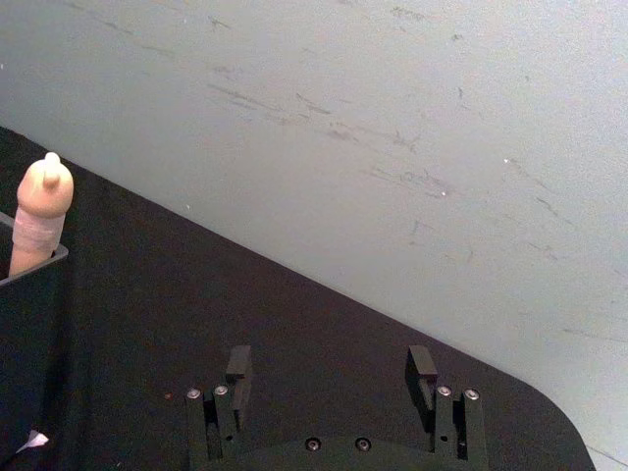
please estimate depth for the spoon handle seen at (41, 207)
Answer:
138 mm
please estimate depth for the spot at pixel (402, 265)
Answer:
421 mm
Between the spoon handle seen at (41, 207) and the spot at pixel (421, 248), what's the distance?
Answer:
345 mm
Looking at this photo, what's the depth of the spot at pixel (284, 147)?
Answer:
411 mm
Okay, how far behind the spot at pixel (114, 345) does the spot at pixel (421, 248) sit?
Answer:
127 mm
